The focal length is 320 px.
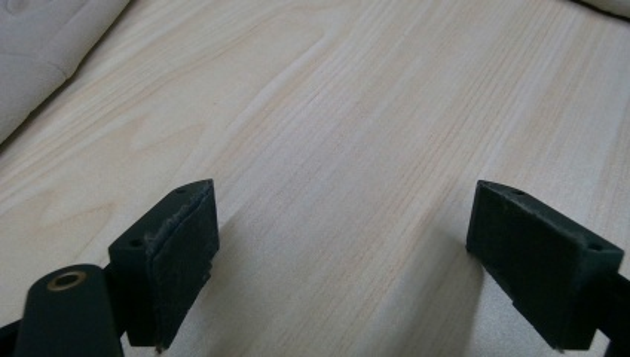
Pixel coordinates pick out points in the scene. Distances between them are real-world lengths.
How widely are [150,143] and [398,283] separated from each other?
102 mm

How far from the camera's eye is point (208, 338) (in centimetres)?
9.2

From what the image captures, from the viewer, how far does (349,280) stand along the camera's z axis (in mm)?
100

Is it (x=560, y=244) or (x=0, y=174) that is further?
(x=0, y=174)

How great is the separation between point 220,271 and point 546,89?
0.15 m

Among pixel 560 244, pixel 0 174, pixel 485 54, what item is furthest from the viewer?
pixel 485 54

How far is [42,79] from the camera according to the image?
0.13m

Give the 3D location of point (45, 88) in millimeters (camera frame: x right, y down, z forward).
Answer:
(-108, -36, 128)

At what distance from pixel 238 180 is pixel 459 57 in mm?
113

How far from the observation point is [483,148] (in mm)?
123

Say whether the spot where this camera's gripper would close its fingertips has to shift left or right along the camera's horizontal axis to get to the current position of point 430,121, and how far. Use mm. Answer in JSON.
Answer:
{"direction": "right", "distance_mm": 36}

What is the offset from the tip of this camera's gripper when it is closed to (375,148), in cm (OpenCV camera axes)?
(1.3, -1.9, 0.9)

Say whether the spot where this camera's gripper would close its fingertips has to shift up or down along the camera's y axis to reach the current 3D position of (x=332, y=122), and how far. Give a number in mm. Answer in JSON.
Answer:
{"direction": "up", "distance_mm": 30}

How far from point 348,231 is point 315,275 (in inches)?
0.71

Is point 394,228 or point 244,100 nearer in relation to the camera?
point 394,228

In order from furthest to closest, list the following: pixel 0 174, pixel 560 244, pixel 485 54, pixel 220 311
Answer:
pixel 485 54, pixel 0 174, pixel 220 311, pixel 560 244

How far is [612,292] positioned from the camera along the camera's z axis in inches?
2.38

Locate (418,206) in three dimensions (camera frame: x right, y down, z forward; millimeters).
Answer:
(36, 9, 112)

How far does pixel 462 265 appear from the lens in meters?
0.10

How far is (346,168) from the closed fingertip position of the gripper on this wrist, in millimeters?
12

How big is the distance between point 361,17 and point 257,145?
0.288 feet

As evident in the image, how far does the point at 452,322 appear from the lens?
0.10m

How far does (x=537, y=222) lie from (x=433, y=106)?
0.244 feet

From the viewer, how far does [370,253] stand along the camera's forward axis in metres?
0.10

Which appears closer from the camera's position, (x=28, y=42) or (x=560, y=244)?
(x=560, y=244)

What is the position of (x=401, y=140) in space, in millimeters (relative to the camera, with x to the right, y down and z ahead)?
(33, -15, 124)

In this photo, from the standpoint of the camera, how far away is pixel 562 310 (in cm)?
6.4
